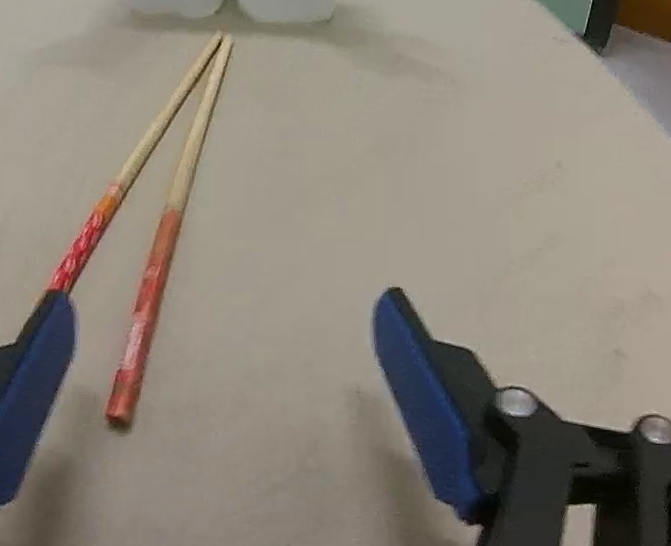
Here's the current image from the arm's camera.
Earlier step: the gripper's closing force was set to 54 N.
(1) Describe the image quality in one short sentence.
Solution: The image is slightly soft and grainy, but the main objects are clear.
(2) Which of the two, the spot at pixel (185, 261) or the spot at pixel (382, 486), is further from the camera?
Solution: the spot at pixel (185, 261)
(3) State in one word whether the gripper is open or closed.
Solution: Open
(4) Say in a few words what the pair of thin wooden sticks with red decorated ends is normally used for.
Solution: Picking up and eating food
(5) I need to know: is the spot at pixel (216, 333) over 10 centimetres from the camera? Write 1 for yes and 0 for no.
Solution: 1
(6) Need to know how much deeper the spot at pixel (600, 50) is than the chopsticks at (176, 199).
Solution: 143.1 centimetres
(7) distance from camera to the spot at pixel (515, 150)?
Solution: 23.8 centimetres
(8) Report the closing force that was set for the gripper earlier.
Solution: 54 N
